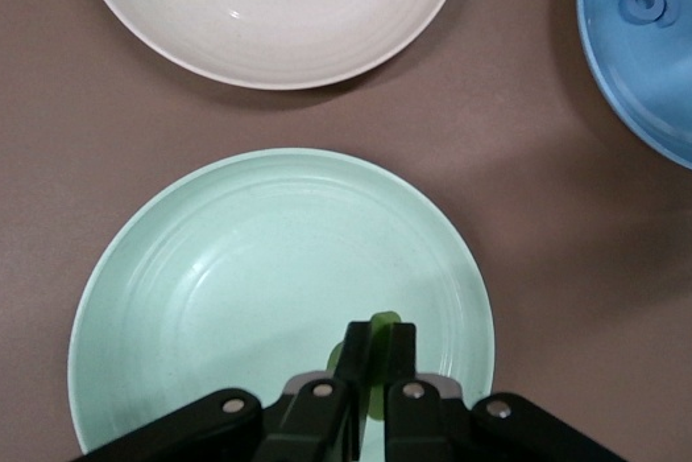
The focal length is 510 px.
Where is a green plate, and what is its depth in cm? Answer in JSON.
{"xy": [231, 284], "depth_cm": 26.1}
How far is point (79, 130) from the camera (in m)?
0.259
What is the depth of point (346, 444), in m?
0.119
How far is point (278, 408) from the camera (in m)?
0.120
